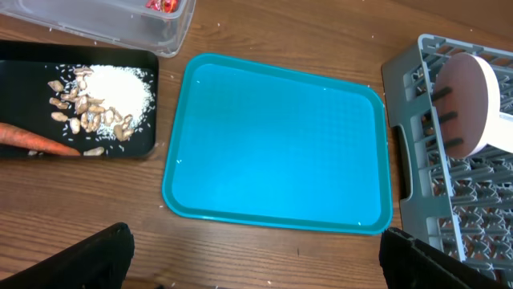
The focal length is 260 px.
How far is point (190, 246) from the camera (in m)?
0.401
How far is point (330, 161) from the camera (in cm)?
49.9
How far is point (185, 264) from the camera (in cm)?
39.3
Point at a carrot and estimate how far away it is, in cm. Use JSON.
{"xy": [18, 137], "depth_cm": 36.9}
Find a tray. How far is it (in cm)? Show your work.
Position in the image: (278, 155)
Edges: (172, 132), (387, 158)
Size in the image = √((387 − 172)² + (158 − 132)²) = 217 px
Real size ≈ 41.3 cm
Distance from the camera = focal length × real size ÷ size in the image = 260 × 41.3 ÷ 217 = 49.5 cm
